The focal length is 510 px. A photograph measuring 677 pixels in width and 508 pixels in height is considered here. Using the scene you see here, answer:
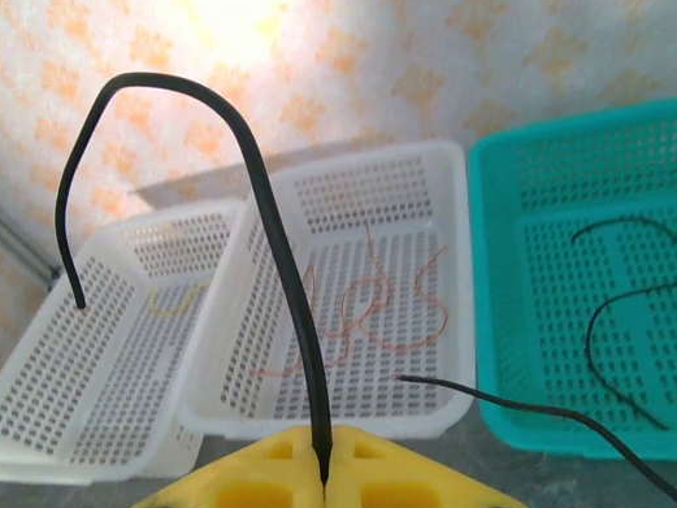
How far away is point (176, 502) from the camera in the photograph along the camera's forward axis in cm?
6.5

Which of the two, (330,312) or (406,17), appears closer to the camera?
(406,17)

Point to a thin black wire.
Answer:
[256,187]

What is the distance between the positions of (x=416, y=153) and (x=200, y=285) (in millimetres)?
342

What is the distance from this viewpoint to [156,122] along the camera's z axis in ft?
2.161

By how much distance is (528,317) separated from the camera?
1.666 feet

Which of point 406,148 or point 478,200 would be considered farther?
point 406,148

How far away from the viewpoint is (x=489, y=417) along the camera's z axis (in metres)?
0.351

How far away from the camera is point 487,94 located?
0.570 m

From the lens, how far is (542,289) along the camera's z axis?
52.5 cm

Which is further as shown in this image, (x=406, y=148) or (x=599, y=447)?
(x=406, y=148)

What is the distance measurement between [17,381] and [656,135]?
0.737m

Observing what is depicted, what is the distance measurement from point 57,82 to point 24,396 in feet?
1.266

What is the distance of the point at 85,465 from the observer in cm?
43.4

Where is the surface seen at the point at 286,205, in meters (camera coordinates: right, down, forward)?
(-0.067, -0.062, 0.657)

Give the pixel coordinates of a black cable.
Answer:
(152, 79)

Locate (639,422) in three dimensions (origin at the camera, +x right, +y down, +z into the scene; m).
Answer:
(0.244, 0.137, 0.410)

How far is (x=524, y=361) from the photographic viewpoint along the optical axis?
46.8 cm

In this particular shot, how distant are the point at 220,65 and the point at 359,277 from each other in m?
0.297
